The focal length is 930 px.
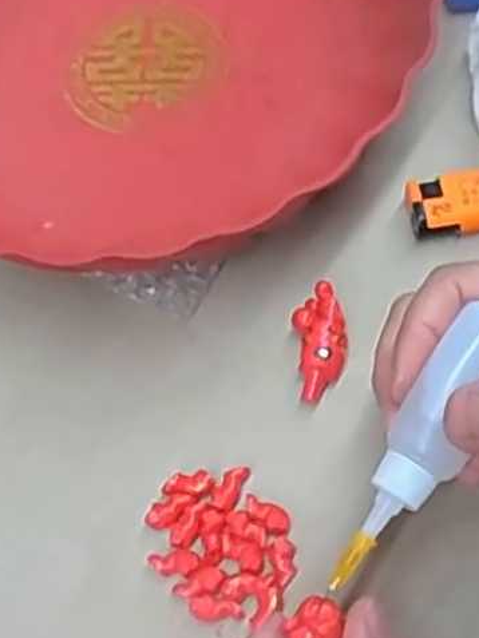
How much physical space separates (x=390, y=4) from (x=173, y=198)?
0.12 m

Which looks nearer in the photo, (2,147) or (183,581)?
(183,581)

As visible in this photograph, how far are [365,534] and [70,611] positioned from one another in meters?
0.12

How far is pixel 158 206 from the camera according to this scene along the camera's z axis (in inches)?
14.95

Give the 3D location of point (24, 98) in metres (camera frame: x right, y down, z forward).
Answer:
(-0.091, -0.093, 0.414)

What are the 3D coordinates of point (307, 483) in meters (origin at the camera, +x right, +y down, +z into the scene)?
(0.024, 0.059, 0.327)

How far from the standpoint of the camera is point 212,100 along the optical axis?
403 millimetres

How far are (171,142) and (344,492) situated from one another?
0.17 m

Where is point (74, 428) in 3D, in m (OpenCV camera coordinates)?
(-0.062, 0.041, 0.350)

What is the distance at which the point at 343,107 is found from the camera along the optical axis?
384mm

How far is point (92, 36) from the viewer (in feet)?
1.40

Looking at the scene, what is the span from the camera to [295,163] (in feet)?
1.25

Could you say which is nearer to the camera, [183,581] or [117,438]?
[183,581]

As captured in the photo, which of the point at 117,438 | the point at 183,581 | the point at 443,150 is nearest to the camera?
the point at 183,581

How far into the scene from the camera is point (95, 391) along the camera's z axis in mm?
355

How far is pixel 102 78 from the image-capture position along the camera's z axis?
0.41 m

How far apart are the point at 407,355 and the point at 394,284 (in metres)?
0.09

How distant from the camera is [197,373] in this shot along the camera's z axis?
352 millimetres

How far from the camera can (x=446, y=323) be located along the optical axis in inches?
10.62

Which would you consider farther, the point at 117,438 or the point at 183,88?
the point at 183,88

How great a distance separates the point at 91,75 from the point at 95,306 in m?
0.11

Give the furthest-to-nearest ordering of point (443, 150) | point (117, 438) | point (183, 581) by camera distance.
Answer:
point (443, 150)
point (117, 438)
point (183, 581)

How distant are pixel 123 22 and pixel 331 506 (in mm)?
236
